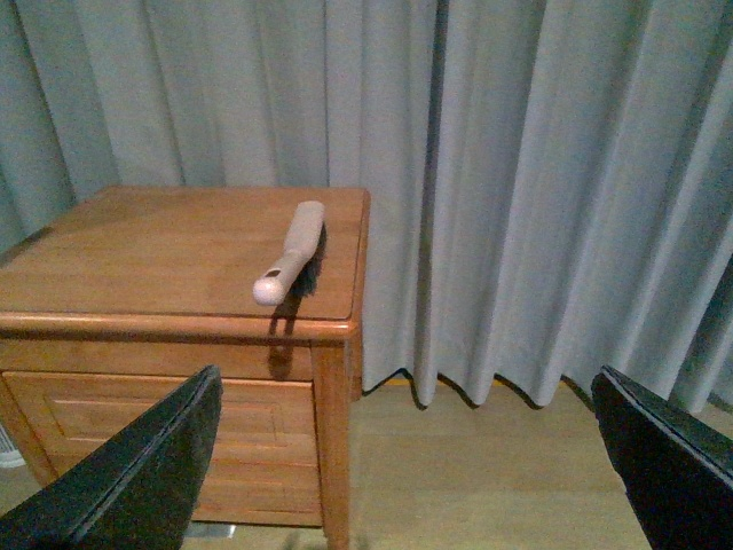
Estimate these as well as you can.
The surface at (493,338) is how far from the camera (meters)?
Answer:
0.934 m
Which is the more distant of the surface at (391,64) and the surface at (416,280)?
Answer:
the surface at (416,280)
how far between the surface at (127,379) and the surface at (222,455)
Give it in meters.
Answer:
0.167 m
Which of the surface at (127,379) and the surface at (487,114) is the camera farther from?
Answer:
the surface at (487,114)
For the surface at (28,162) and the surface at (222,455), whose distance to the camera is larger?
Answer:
the surface at (28,162)
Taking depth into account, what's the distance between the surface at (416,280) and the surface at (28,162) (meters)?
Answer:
0.725 m
